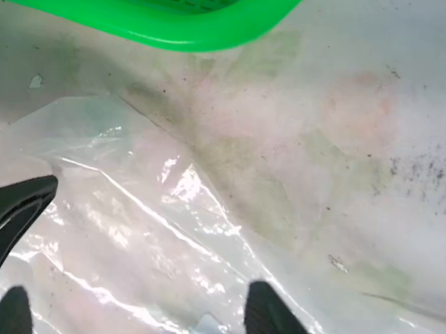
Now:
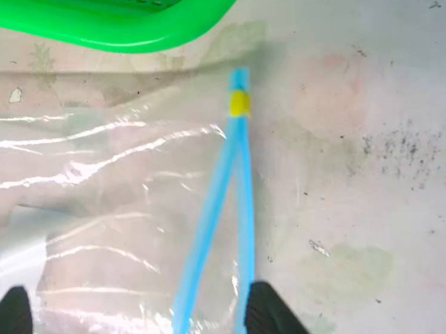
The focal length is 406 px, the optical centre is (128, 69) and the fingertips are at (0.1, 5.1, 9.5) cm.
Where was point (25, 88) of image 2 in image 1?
[46, 75]
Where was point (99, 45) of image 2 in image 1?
[144, 39]
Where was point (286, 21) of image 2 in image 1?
[321, 34]
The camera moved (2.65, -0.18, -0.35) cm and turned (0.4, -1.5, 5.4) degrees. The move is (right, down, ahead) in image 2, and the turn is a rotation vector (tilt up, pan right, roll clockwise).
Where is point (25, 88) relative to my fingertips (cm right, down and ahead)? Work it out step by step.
Match in image 1: (46, 75)
Lens distortion: small
Without the rotation = (46, 75) rotated by (-0.4, 1.5, -5.4) degrees = (58, 85)
Disparity in x = 58 - 25 = 33 px
Pixels from centre = 58 - 128 = -70 px
Depth = (focal length * move right - pixels from centre * move ahead) / disparity = (406 * 2.65 - (-70) * (-0.35)) / 33 = (1075.9 - 24.5) / 33 = 1051.4 / 33 = 31.9 cm
Right of the camera = (x - centre x) * depth / focal length = (25 - 128) * 31.9 / 406 = -8.1 cm
Down from the camera = (y - centre y) * depth / focal length = (88 - 69) * 31.9 / 406 = 1.5 cm
Offset = (right, down, depth) - fingertips = (-8.1, 1.5, 31.9) - (0.1, 5.1, 9.5) = (-8.2, -3.6, 22.4) cm
If I closed now, would that point be between the fingertips? no
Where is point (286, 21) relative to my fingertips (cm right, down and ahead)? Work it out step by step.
Match in image 1: (321, 34)
Lens distortion: small
Without the rotation = (321, 34) rotated by (-0.4, 1.5, -5.4) degrees = (330, 18)
Disparity in x = 330 - 286 = 44 px
Pixels from centre = 330 - 128 = 202 px
Depth = (focal length * move right - pixels from centre * move ahead) / disparity = (406 * 2.65 - 202 * (-0.35)) / 44 = (1075.9 - (-70.7)) / 44 = 1146.6 / 44 = 26.1 cm
Right of the camera ~ 10.2 cm
Down from the camera ~ -2.9 cm
Offset = (right, down, depth) - fingertips = (10.2, -2.9, 26.1) - (0.1, 5.1, 9.5) = (10.1, -8.0, 16.6) cm
If I closed now, would that point be between the fingertips? no
